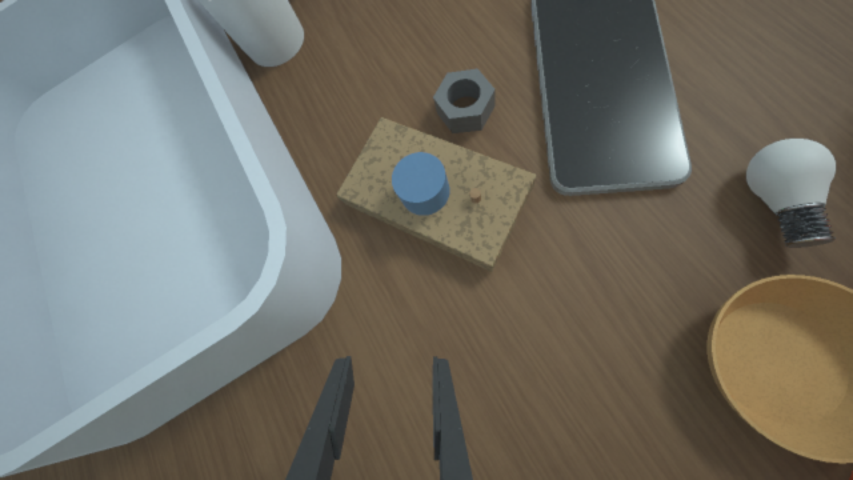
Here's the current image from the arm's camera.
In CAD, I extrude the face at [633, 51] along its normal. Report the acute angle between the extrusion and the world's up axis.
0°.
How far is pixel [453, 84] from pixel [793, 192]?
17.7 centimeters.
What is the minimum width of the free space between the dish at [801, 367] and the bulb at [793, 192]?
1.6 centimeters.
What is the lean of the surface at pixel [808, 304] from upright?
32°.
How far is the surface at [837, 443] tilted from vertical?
24°.
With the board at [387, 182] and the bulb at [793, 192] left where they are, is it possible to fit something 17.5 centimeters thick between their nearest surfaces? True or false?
False.
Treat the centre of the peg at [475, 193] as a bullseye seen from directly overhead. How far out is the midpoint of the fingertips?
9.0 centimeters.
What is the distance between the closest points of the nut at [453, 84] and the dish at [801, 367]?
15.2 centimeters.
